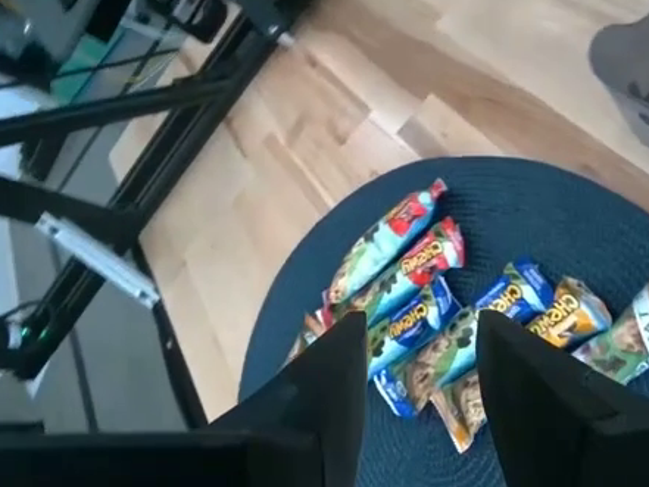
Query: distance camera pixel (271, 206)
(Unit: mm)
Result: Approximately 482 mm.
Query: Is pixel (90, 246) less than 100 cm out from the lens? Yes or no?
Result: Yes.
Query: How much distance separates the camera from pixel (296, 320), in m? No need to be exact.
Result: Approximately 0.42 m.
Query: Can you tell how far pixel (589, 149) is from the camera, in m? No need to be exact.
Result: Approximately 0.30 m.
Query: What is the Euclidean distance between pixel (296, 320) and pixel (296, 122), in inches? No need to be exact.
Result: Approximately 8 in.
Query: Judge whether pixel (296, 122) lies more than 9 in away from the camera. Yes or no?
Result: Yes.
